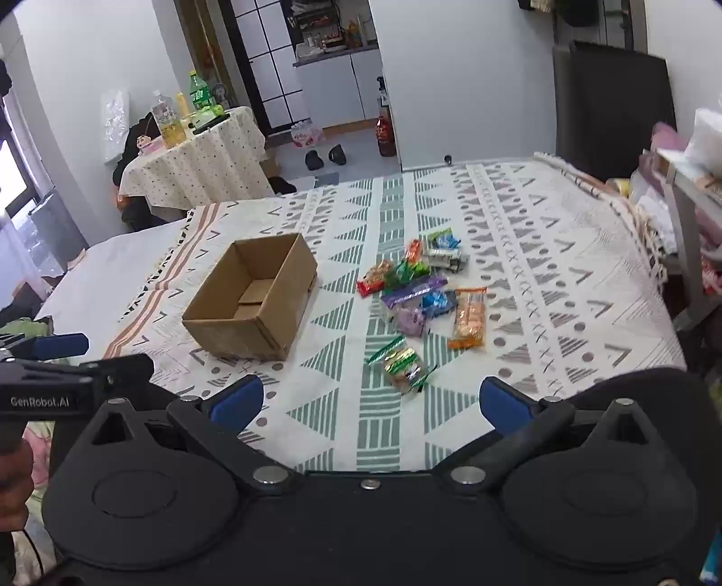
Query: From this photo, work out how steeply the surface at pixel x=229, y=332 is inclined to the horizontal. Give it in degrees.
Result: 90
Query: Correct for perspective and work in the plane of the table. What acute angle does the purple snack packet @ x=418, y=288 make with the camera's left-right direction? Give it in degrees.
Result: 22
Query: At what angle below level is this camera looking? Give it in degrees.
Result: 41
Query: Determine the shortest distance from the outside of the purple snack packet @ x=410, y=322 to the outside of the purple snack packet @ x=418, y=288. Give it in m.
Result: 0.016
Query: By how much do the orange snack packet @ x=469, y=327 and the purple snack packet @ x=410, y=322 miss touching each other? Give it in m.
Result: 0.038
